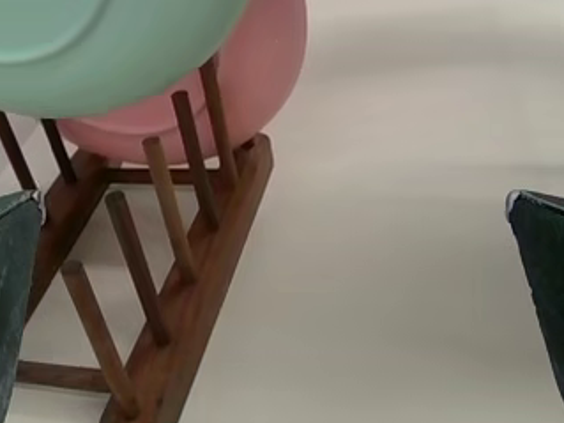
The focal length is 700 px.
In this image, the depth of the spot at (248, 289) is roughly 344 millimetres.
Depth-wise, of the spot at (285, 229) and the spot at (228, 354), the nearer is the spot at (228, 354).
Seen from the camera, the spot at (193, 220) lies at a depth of 383 millimetres.
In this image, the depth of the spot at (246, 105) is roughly 370 millimetres.
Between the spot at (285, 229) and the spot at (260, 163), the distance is 49 millimetres.
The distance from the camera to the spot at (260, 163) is 406 millimetres.
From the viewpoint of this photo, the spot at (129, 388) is 273 millimetres away.
